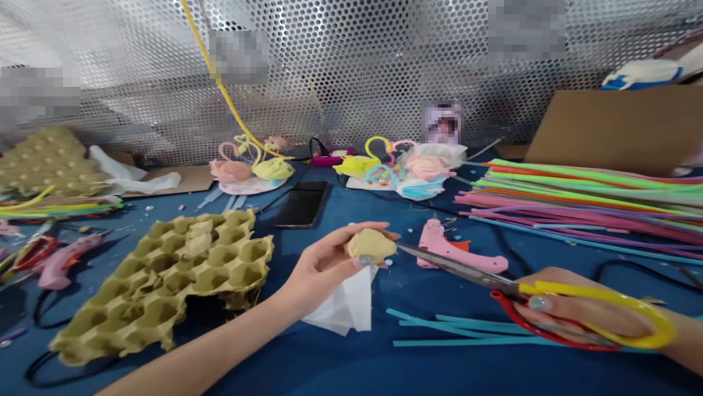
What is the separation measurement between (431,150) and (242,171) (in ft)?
1.408

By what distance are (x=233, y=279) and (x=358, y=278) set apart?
0.545ft

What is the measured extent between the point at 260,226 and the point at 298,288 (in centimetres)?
27.1

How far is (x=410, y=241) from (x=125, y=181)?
68.9 centimetres

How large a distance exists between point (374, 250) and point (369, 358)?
157 mm

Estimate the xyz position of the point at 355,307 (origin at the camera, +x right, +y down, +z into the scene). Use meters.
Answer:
(0.005, 0.171, 0.290)

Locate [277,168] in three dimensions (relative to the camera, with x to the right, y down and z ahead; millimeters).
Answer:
(-160, -83, 553)

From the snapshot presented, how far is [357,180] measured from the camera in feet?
1.720

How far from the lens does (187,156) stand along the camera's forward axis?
2.328ft

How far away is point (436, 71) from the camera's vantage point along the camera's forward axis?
0.481m

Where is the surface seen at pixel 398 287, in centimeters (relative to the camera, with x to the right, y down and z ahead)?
(6.1, 15.3, 31.7)

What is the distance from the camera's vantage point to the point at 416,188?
1.397 ft

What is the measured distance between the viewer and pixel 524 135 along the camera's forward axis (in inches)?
22.31

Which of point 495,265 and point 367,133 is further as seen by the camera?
point 367,133

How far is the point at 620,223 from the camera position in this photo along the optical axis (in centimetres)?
33.8

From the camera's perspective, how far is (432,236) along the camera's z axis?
0.363m

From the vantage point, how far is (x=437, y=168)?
1.551 ft

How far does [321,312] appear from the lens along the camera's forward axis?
0.303 m

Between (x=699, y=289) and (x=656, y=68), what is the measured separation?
382mm
